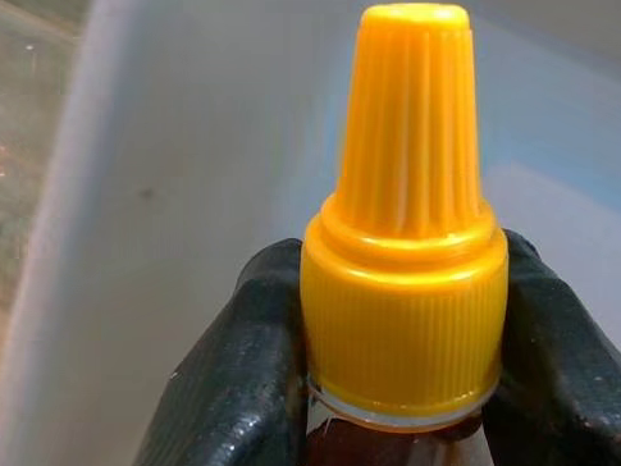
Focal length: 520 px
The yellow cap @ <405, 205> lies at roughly 0.058 m from the camera.
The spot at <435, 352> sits 0.060 m from the camera.
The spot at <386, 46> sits 0.057 m from the camera.
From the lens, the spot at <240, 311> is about 0.070 m away.
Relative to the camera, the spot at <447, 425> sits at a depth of 0.065 m.
